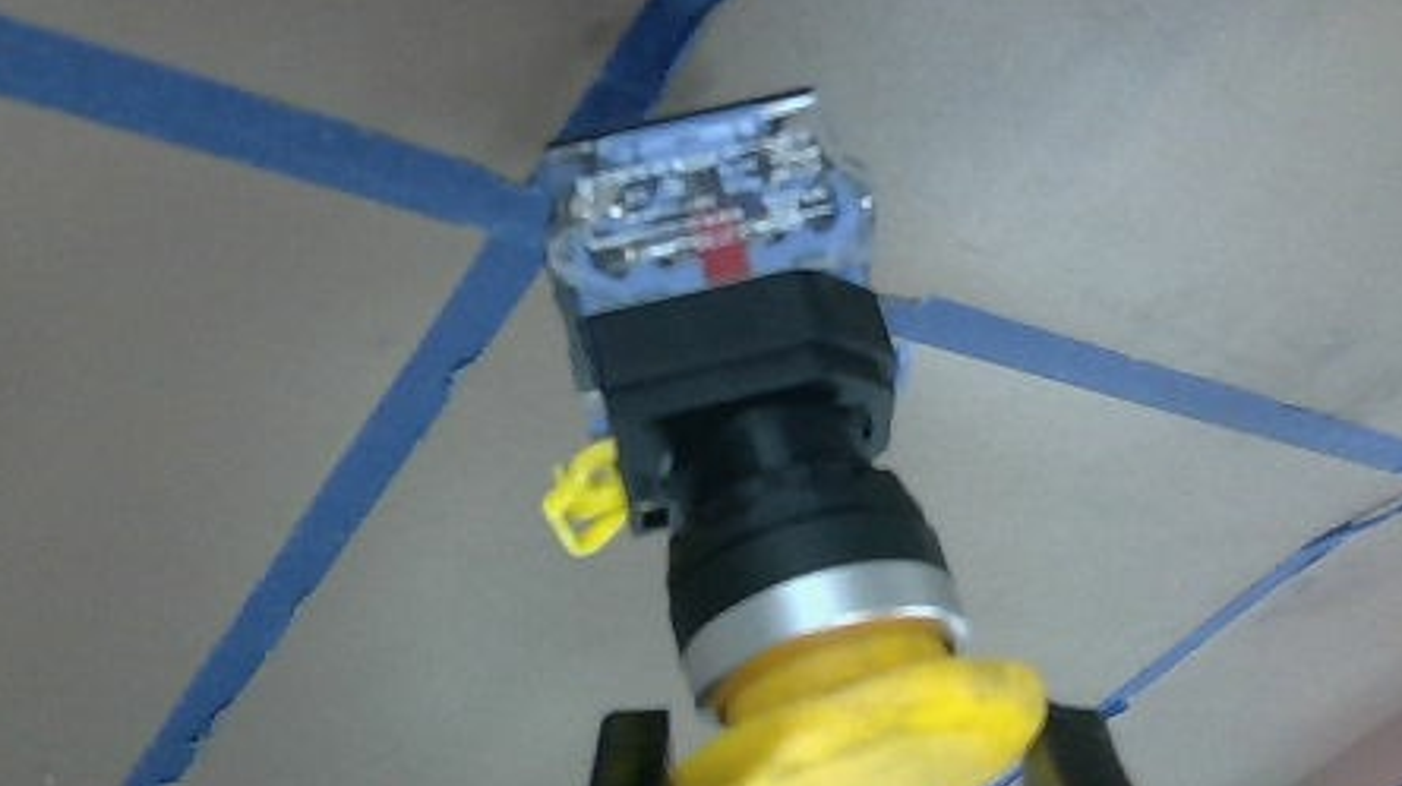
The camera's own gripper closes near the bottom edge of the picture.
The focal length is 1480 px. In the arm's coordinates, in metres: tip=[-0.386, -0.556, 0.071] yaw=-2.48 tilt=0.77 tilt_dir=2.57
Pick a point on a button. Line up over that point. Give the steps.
Button: pixel (740, 374)
Spot straight below the gripper: (851, 773)
Gap right in the picture: about -0.002 m
Gap up in the picture: about 0.035 m
Picture right, in the arm's axes = (cos(yaw), sin(yaw)) = (cos(-2.48), sin(-2.48)) = (-0.789, -0.614)
Picture up, in the arm's axes = (-sin(yaw), cos(yaw)) = (0.614, -0.789)
Move = gap right * picture right + gap up * picture up = -0.002 * (-0.789, -0.614) + 0.035 * (0.614, -0.789) = (0.023, -0.026) m
Goal = tip + move = (-0.386, -0.556) + (0.023, -0.026) = (-0.363, -0.582) m
Distance to move = sqrt(0.023^2 + (-0.026)^2) = 0.035 m
Lined up to begin with (within 0.02 m)? 0.035 >= 0.02, so no
